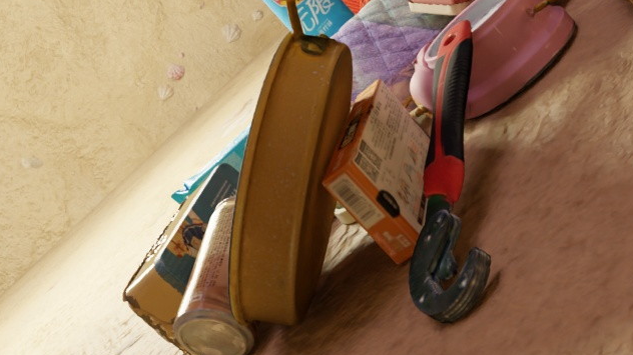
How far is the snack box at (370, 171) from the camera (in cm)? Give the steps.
Edge pixels: (382, 81), (382, 249)
Actual size ≈ 11.7 cm
Size in the image = 249 − 81 = 168 px
Focal length ≈ 920 px
Depth = focal length × actual size ÷ size in the image = 920 × 11.7 ÷ 168 = 64.1 cm
